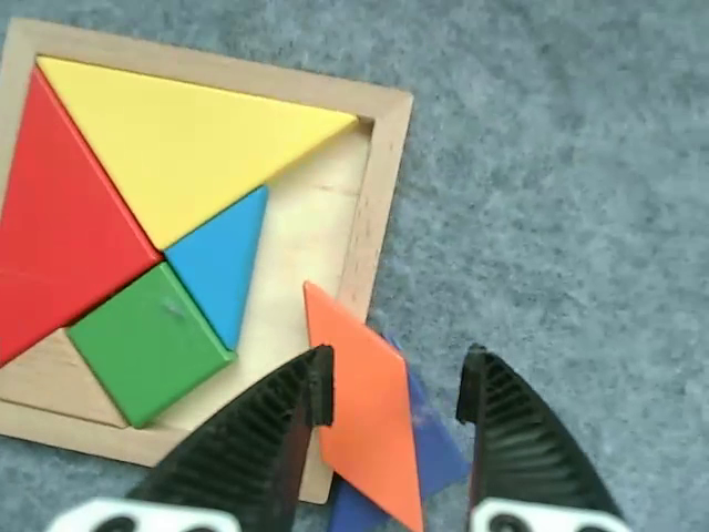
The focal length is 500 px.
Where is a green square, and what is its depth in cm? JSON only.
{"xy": [149, 344], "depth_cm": 14.4}
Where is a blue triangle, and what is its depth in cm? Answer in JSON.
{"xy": [213, 259], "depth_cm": 14.4}
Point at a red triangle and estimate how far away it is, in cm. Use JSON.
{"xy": [74, 244], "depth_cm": 14.5}
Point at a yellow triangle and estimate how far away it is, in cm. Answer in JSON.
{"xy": [183, 149], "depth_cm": 14.4}
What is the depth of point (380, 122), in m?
0.143
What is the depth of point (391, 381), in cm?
14.3
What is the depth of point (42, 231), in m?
0.146
